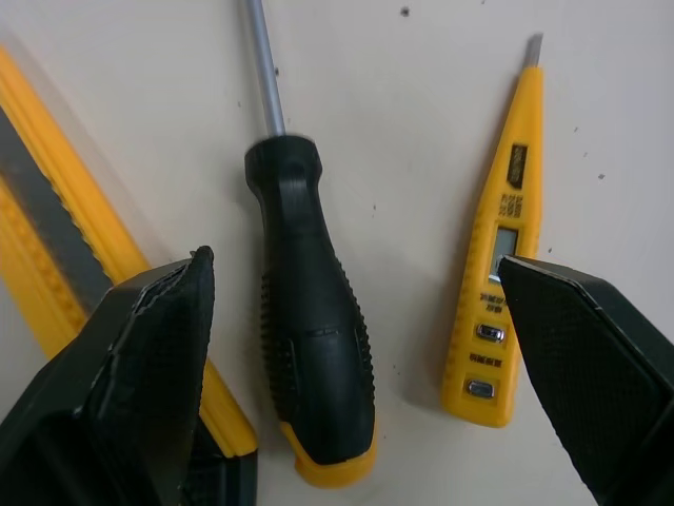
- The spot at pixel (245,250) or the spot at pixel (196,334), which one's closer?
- It looks like the spot at pixel (196,334) is nearer.
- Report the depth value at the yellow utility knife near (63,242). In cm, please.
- The depth is 11.0 centimetres.
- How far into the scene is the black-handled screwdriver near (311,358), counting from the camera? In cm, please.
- Its depth is about 10.1 centimetres.
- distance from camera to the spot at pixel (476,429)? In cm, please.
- Looks like 11.4 centimetres.
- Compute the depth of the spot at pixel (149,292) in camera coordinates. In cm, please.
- 6.8 centimetres or so.
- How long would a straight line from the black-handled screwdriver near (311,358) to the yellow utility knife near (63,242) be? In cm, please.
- About 7.4 centimetres.
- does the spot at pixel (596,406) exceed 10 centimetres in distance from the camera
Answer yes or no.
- no
